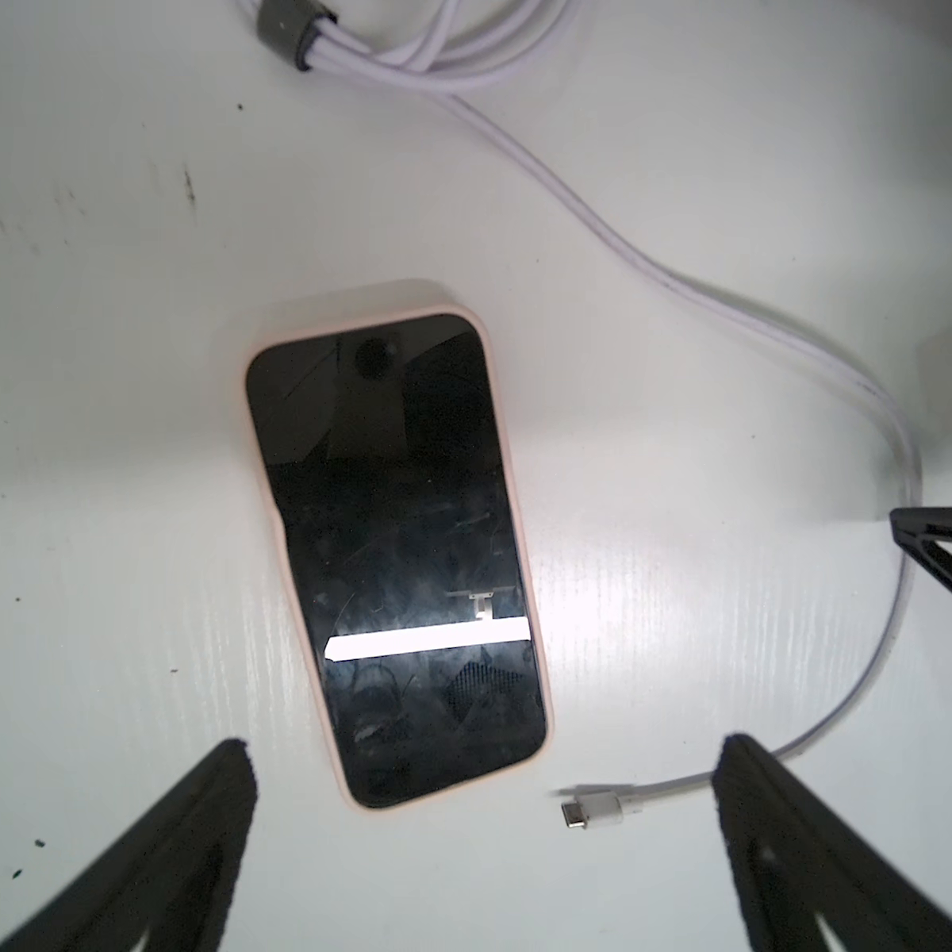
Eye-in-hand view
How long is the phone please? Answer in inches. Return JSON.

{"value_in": 5.7}

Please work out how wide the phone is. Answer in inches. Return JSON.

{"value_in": 2.8}

